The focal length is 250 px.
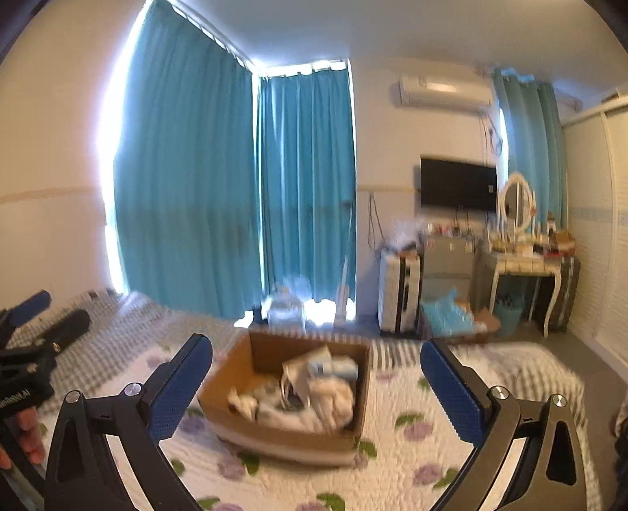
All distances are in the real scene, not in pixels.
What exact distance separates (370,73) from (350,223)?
4.842 feet

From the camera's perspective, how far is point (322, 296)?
93.54 inches

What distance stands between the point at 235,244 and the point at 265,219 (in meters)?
0.480

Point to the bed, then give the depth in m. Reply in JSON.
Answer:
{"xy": [399, 471], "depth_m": 0.242}

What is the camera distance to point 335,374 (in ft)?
1.127

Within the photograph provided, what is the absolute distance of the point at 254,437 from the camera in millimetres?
257

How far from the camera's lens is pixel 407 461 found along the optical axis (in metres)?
0.254

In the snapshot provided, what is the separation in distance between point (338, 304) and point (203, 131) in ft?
5.816

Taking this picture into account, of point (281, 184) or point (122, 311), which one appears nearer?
point (122, 311)

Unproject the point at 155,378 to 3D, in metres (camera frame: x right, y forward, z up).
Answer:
(-0.054, 0.065, -0.041)

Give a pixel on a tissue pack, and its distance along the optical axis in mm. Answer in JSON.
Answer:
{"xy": [334, 367], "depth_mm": 352}

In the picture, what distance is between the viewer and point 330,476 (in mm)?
250

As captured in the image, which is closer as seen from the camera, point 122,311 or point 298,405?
point 298,405

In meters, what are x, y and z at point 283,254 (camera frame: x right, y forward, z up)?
(-0.294, 2.382, 0.006)

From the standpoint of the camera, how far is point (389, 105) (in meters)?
1.877

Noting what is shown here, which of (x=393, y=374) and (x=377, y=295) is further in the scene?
(x=377, y=295)

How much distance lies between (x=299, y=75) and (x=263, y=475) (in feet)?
9.070

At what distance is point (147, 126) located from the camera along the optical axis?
0.991m

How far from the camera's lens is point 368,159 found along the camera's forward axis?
2030 millimetres
